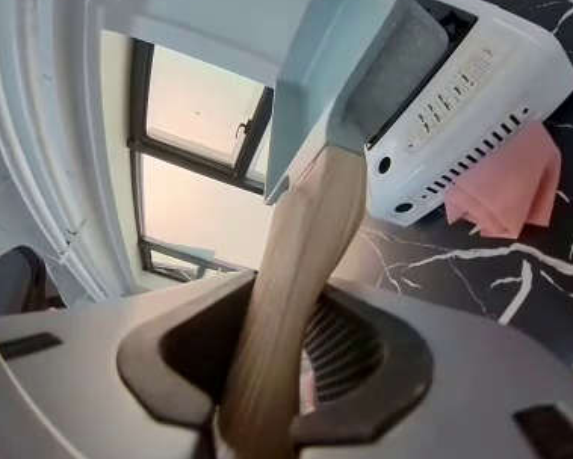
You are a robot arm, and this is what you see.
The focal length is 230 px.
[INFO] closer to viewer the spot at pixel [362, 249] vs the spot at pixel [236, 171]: spot at pixel [362, 249]
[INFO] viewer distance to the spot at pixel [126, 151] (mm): 1515
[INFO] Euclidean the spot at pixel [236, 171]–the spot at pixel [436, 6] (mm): 1665
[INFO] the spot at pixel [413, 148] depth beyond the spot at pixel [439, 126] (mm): 34
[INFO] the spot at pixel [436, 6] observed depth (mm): 170
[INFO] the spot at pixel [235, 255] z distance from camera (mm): 2975
